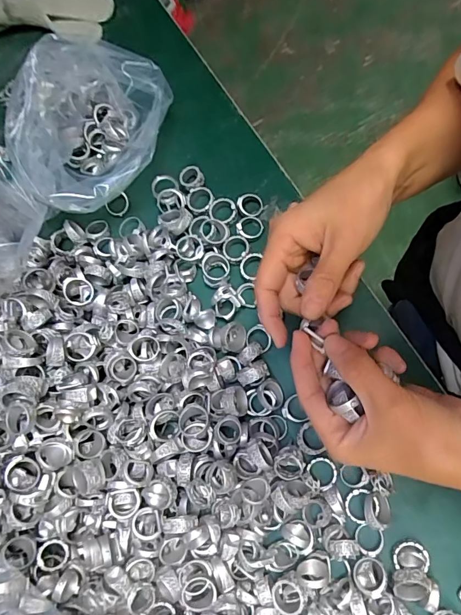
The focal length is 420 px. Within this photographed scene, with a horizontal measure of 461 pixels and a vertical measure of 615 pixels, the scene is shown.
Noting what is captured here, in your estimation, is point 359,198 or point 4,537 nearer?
point 359,198

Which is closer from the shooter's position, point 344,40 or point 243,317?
point 243,317

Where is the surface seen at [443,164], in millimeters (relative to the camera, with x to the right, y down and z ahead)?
(161, -105, 320)

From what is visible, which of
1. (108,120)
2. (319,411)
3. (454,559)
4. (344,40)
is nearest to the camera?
(319,411)

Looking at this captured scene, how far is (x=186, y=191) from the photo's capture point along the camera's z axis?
44.3cm

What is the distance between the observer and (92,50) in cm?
41.9

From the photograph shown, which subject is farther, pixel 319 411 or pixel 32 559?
pixel 32 559

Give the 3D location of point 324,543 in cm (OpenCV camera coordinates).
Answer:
(7.4, 18.6, 31.1)

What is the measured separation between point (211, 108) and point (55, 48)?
14.7cm

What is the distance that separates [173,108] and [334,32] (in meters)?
1.212

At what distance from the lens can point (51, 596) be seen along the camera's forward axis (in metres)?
0.295

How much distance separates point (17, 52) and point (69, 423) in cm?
45.3

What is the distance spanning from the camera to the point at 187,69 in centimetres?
48.5

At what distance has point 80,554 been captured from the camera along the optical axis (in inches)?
12.68

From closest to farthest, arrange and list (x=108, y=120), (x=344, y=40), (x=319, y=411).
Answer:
(x=319, y=411)
(x=108, y=120)
(x=344, y=40)

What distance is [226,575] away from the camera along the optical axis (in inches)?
12.24

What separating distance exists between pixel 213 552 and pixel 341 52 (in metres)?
1.498

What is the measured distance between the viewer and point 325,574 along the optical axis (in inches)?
11.92

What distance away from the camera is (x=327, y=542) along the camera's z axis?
0.309m

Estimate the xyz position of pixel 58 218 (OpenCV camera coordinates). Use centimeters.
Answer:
(-16.7, -8.4, 44.8)

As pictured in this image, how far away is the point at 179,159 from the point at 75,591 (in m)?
0.390

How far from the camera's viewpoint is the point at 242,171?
1.452 feet

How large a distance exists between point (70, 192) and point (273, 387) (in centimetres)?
25.0
